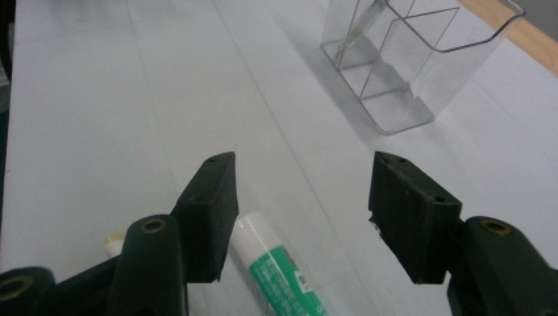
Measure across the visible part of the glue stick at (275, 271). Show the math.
True size ≈ 2.3 cm
Endpoints: (257, 284), (292, 260)
Size in pixels = √((292 − 257)² + (284 − 260)²) = 42 px
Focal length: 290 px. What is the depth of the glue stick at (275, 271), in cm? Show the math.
Distance = focal length × true size ÷ size in pixels = 290 × 2.3 ÷ 42 = 15.9 cm
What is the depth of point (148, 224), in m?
0.07
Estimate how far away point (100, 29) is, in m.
0.29
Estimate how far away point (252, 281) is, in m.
0.18
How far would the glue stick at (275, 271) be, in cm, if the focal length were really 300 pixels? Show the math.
Distance = focal length × true size ÷ size in pixels = 300 × 2.3 ÷ 42 = 16.4 cm
